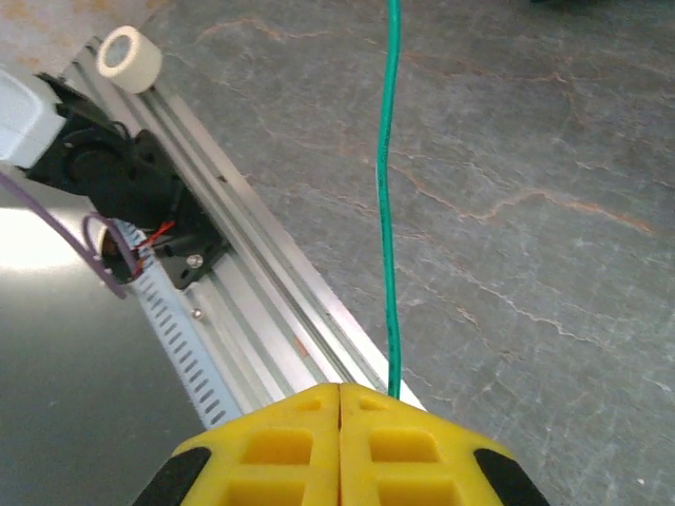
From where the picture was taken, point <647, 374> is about 25.0 centimeters away.
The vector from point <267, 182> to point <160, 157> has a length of 14.3 centimeters.
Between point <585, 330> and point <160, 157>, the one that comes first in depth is point <585, 330>.
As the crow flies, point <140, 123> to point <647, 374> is 53.9 centimeters.
